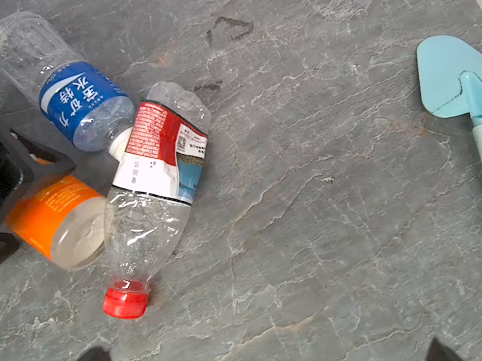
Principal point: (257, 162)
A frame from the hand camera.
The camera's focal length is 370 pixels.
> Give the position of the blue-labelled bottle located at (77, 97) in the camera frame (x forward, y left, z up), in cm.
(30.6, 15.7, 4.6)
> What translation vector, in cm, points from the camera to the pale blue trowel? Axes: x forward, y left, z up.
(29.1, -15.6, 5.4)
